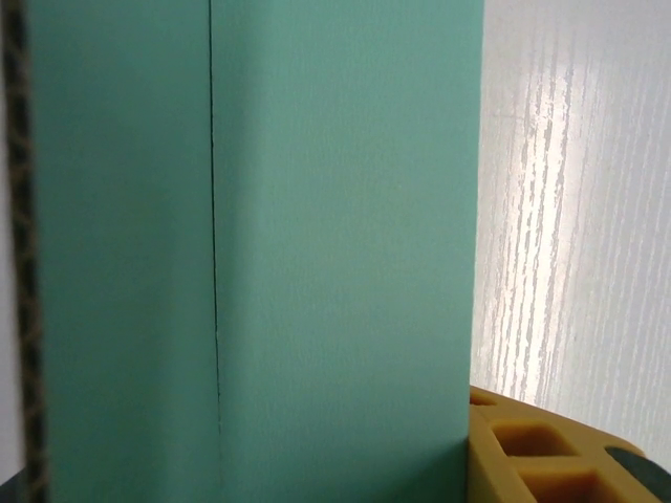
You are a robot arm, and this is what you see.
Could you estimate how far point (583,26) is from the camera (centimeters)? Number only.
15.5
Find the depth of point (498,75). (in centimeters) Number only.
15.5
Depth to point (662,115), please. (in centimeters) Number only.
15.7
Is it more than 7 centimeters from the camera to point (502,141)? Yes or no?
Yes
